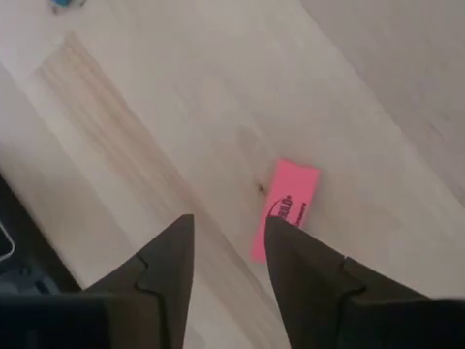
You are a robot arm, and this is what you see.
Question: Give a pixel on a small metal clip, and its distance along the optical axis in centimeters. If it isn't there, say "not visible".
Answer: not visible

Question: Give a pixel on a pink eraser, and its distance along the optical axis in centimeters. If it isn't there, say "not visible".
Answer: (287, 206), 14.4 cm

